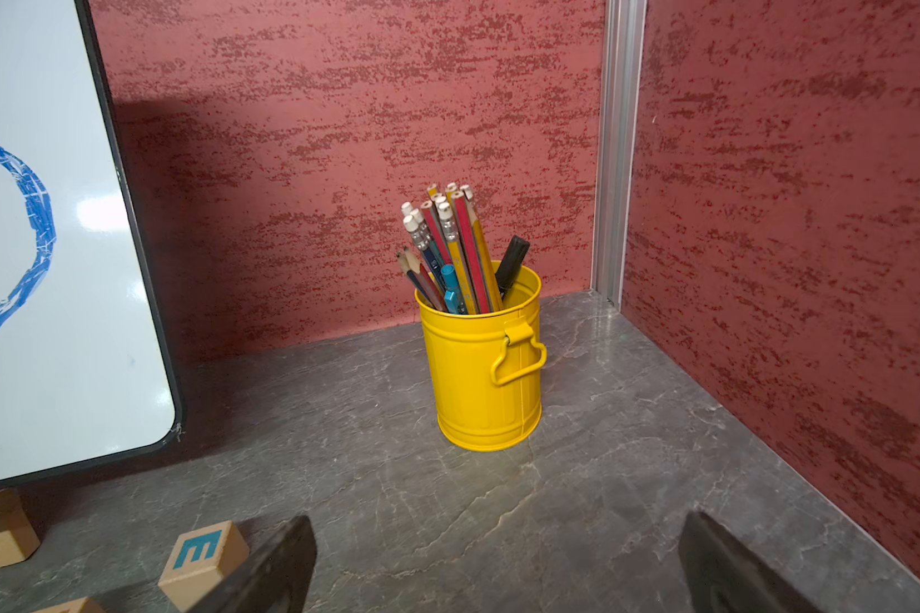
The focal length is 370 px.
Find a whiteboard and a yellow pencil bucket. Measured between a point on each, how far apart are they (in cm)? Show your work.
Whiteboard: pixel (71, 387), depth ≈ 23.9 cm
Yellow pencil bucket: pixel (486, 353), depth ≈ 25.0 cm
Gap in the image plane ≈ 26.6 cm
Depth gap = 25.0 - 23.9 = 1.1 cm
Distance = √(gap in the image plane² + depth gap²) = √(26.6² + 1.1²) = 26.6 cm
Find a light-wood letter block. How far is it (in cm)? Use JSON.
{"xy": [208, 552], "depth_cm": 21.0}
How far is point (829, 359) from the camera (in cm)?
27.1
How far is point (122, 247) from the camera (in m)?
0.24
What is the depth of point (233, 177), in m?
0.39
